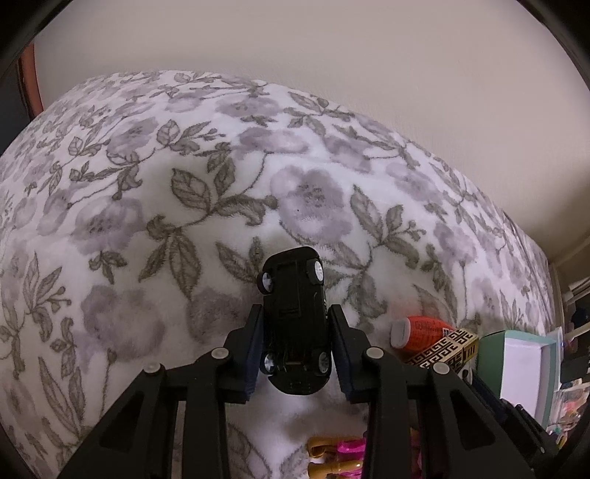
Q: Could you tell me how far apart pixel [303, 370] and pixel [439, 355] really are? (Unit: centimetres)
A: 8.4 cm
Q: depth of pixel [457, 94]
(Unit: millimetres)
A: 190 mm
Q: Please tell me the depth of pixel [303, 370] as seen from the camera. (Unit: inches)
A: 3.7 in
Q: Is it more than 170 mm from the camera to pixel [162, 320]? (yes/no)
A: no
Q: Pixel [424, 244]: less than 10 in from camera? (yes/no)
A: yes
